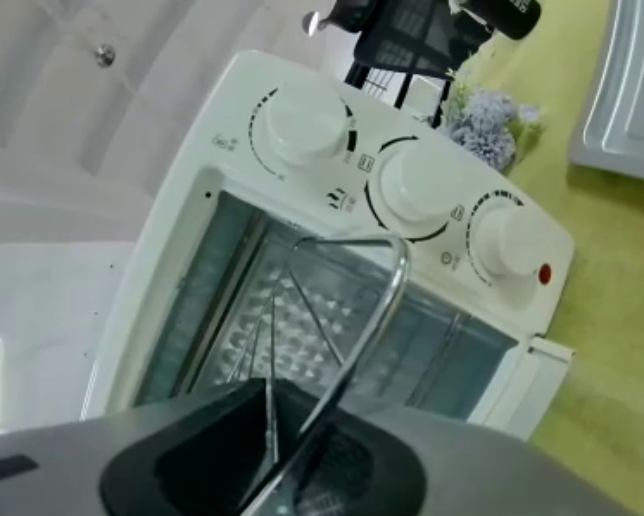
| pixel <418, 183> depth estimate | 12.9 cm |
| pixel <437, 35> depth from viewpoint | 73.8 cm |
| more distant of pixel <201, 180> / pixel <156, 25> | Pixel <156, 25> |
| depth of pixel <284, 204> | 13.4 cm |
